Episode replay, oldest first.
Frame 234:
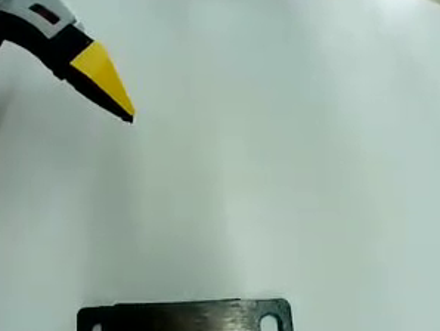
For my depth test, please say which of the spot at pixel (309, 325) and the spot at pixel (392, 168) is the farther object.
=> The spot at pixel (392, 168)
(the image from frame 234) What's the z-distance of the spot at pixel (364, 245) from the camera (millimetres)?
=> 207 mm
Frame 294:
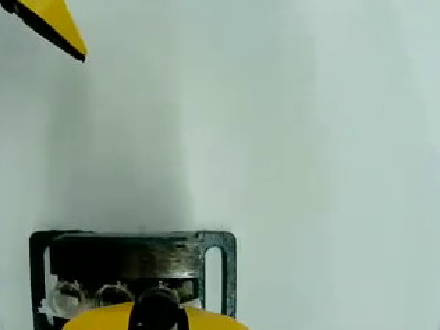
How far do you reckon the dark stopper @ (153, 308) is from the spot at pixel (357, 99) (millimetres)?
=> 232 mm
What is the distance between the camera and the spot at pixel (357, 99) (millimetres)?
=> 241 mm
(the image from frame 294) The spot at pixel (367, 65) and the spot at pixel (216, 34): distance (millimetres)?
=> 152 mm
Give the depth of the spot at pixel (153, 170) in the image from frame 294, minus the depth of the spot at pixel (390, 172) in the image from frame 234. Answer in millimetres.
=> -51 mm
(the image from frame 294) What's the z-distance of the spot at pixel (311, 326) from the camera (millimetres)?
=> 194 mm
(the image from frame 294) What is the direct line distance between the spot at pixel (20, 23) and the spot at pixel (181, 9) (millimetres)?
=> 145 mm
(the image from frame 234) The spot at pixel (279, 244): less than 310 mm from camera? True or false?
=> True
